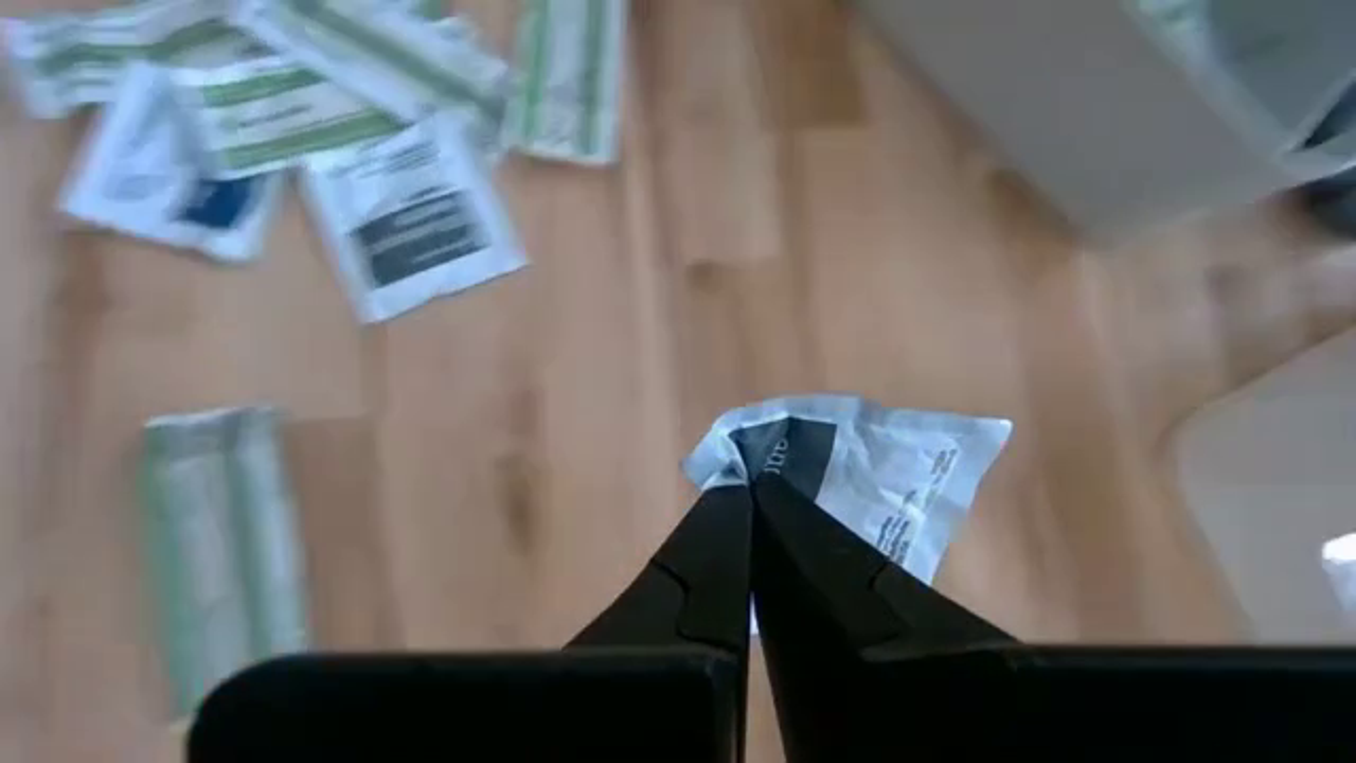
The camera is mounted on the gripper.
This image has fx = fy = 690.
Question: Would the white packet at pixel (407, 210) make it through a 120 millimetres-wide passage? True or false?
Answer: true

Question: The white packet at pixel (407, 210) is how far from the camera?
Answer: 217 millimetres

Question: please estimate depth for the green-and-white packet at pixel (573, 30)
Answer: 239 millimetres

